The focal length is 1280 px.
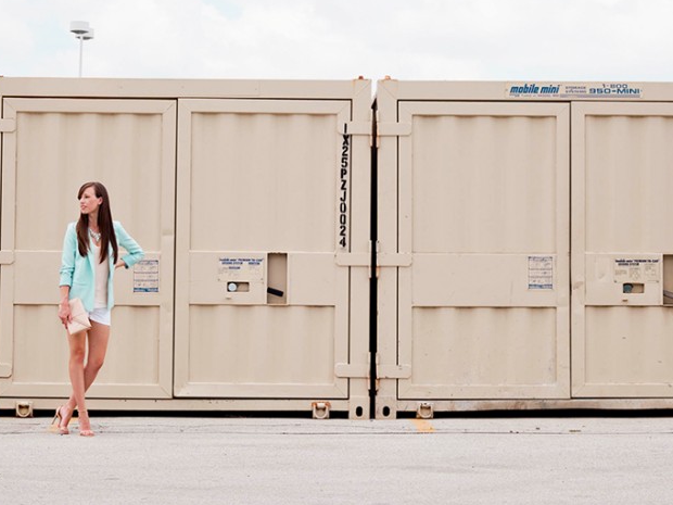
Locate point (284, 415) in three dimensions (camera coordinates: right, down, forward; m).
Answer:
(-0.40, 1.27, 10.03)

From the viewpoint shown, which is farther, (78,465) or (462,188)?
(462,188)

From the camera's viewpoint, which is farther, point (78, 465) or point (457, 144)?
point (457, 144)

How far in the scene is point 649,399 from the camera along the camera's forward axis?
990 centimetres

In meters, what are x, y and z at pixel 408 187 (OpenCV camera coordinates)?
(0.55, -0.50, 9.74)

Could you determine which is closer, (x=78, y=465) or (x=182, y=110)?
(x=78, y=465)

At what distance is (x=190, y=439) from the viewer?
28.6 feet

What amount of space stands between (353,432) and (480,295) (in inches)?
60.0

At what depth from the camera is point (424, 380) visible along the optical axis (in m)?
9.82

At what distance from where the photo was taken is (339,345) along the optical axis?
9751 millimetres

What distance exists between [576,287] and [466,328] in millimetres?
898

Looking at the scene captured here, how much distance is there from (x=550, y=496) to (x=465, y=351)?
117 inches

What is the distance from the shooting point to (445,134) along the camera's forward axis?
32.1 ft

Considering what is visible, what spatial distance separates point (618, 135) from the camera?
9828 mm

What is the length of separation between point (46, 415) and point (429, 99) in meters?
3.87

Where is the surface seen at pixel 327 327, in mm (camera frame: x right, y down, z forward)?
(-71, 571, 9785)

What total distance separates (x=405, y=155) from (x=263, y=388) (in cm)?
208

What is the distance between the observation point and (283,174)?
975 cm

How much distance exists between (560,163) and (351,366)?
2.23m

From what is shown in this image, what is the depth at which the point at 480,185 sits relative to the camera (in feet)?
32.2

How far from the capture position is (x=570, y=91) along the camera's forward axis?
9.79 meters
